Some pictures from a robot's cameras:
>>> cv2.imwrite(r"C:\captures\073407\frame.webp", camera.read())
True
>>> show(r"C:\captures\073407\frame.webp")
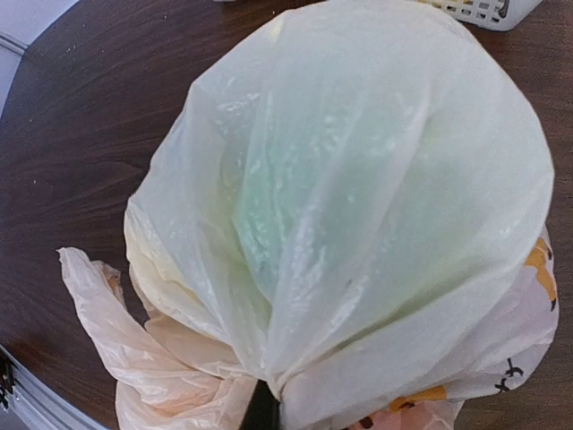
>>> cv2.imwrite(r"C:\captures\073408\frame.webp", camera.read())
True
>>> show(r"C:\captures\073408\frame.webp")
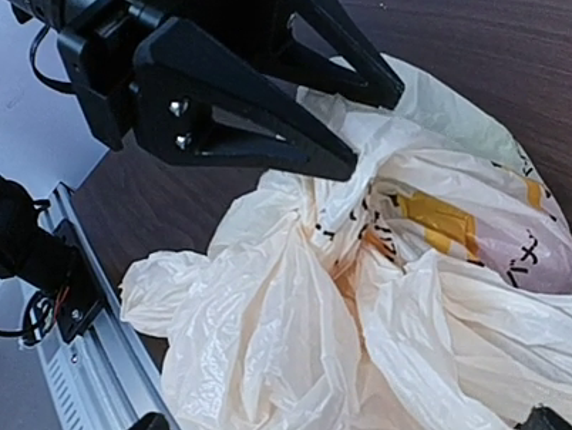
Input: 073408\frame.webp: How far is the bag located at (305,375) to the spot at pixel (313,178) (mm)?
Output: 73 millimetres
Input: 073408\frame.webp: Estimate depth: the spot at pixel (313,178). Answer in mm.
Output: 183 millimetres
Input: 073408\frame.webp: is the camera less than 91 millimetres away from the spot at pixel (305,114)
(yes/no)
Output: No
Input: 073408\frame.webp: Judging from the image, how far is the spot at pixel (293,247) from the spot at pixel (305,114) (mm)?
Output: 48 millimetres
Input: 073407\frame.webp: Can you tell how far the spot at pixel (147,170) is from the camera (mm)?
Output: 244 millimetres
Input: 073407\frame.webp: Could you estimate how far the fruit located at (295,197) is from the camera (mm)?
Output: 83 millimetres
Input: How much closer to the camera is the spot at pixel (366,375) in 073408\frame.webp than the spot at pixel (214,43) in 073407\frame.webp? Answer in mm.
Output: 92 millimetres
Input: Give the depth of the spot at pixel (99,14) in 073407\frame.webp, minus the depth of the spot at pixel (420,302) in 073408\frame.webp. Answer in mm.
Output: 214 millimetres
